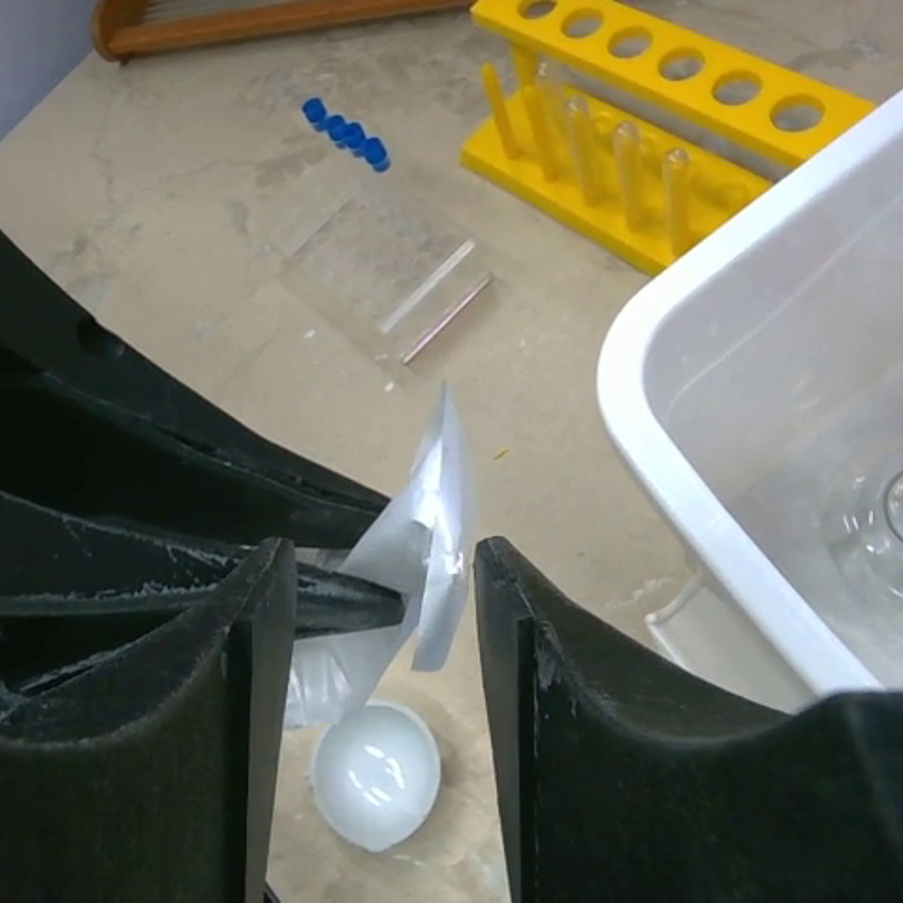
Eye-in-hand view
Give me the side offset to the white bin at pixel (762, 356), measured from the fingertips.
right 13.7 centimeters
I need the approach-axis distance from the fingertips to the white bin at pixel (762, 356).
13.5 centimeters
